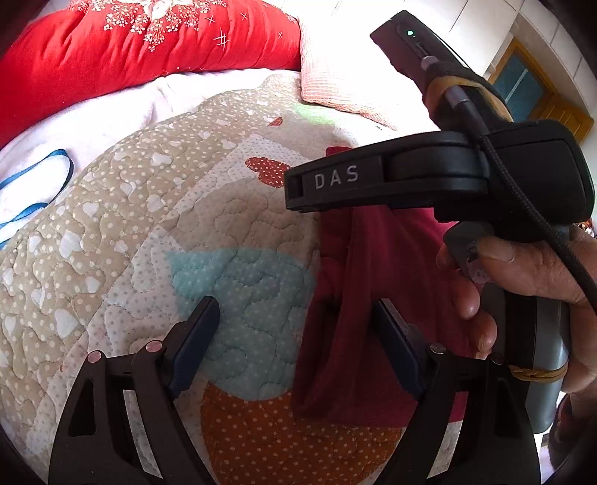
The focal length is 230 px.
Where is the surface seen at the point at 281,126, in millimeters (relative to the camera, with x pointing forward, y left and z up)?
(256, 17, 145)

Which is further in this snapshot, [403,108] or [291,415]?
[403,108]

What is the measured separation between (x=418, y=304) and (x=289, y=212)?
0.112m

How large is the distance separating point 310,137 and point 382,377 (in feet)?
0.849

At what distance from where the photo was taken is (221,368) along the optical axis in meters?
0.095

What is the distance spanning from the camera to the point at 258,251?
142mm

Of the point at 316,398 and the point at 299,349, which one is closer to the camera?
the point at 316,398

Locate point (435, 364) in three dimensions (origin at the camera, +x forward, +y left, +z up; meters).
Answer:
(0.061, -0.048, -0.042)

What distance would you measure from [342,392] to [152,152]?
8.26 inches

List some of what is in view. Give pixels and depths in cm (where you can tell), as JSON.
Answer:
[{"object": "white blanket", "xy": [93, 123]}, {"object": "doorway", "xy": [530, 86]}, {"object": "blue strap", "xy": [66, 166]}, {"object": "patchwork quilt", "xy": [157, 231], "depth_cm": 12.1}, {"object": "dark red garment", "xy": [358, 306], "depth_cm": 11.2}]

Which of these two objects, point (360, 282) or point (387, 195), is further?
point (360, 282)

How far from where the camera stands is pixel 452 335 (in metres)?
0.118

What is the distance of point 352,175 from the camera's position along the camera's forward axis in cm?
8.1

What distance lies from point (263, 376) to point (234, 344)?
2.2 cm

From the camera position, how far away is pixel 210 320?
0.321 ft

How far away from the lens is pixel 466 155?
51mm

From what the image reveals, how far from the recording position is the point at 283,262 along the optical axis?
0.471 feet

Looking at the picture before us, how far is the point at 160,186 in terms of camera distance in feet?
0.459
